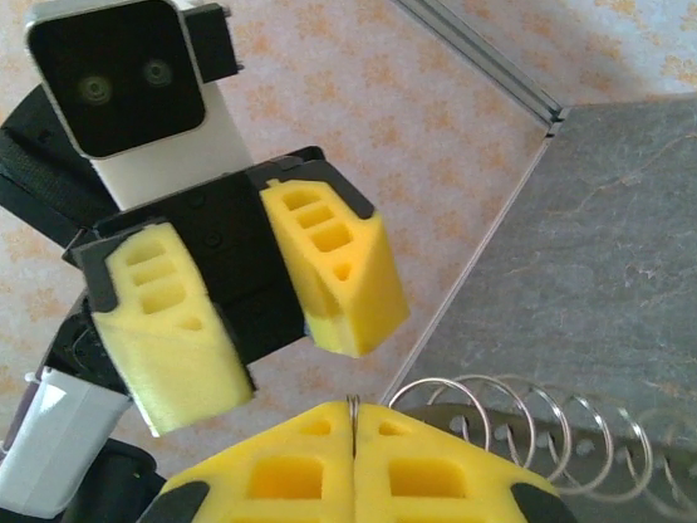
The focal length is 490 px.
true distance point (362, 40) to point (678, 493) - 67.8 centimetres
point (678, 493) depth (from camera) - 38.3 centimetres
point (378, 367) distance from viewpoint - 89.7 centimetres
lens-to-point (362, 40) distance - 74.4 centimetres
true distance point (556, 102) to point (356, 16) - 36.3 centimetres
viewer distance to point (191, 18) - 14.7 centimetres
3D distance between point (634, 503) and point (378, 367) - 52.2 centimetres
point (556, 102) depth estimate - 80.6 centimetres
